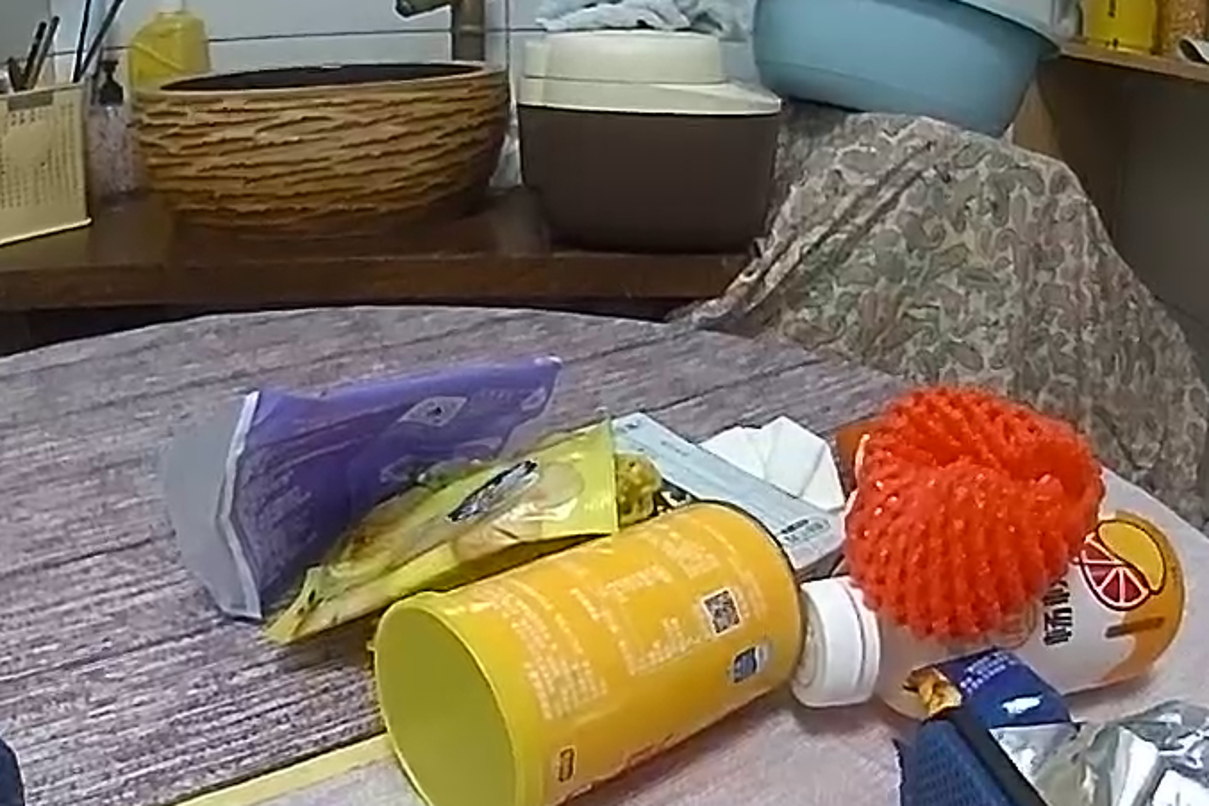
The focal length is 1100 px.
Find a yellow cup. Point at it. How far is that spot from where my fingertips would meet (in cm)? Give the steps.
Where the fingertips would meet: pixel (462, 700), depth ≈ 13.1 cm
Yellow cup: pixel (533, 685), depth ≈ 26.2 cm
Ahead = object depth − fingertip depth = 26.2 − 13.1 = 13.1 cm
Right of the fingertips ≈ 1.7 cm
Down from the fingertips ≈ 3.1 cm
Straight-line distance = √(ahead² + right² + down²) = √(13.1² + 1.7² + 3.1²) = 13.6 cm
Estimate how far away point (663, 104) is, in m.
0.856
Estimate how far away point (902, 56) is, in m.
0.929
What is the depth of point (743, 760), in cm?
31.4
